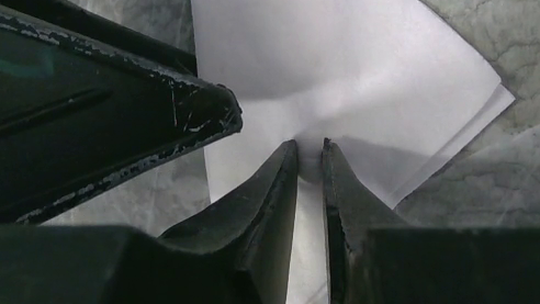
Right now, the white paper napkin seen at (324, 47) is 4 cm from the gripper tips.
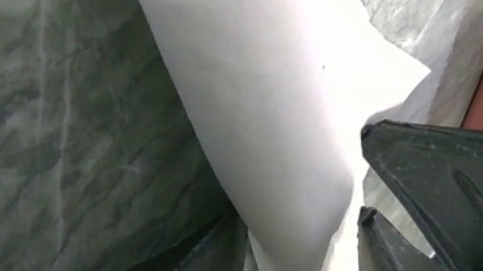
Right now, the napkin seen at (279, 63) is 7 cm from the gripper tips.
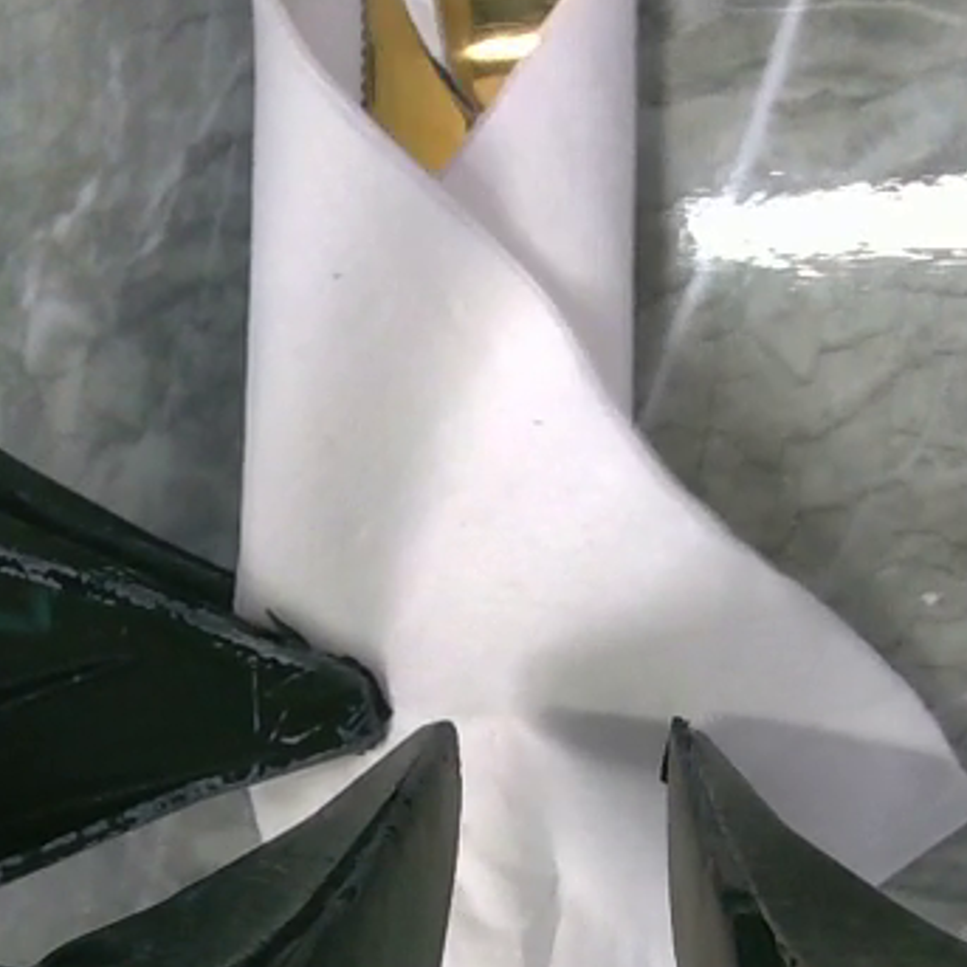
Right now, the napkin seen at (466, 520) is 4 cm from the gripper tips.
